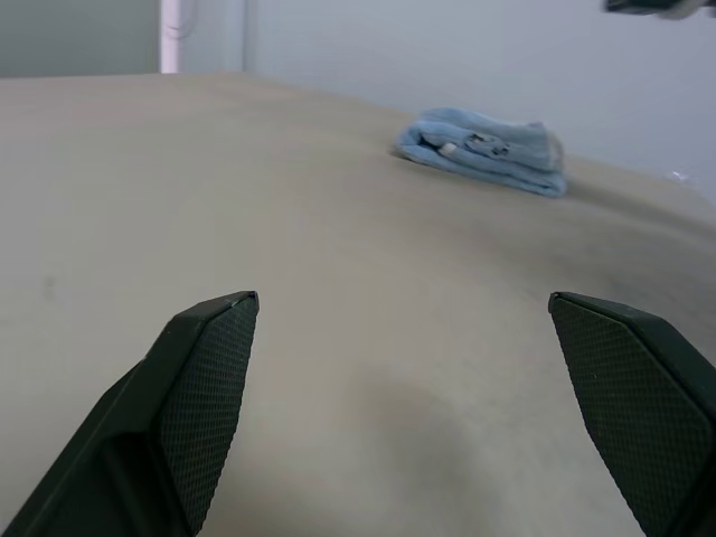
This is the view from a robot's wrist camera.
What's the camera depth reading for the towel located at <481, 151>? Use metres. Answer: Somewhere near 0.468 m.
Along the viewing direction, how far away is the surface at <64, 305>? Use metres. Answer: 0.180 m or so.
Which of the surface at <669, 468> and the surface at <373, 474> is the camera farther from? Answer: Farther: the surface at <373, 474>
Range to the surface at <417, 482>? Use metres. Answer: Maybe 0.132 m.
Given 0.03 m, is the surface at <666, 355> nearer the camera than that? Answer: No.
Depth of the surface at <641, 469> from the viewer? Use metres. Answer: It's about 0.070 m away.
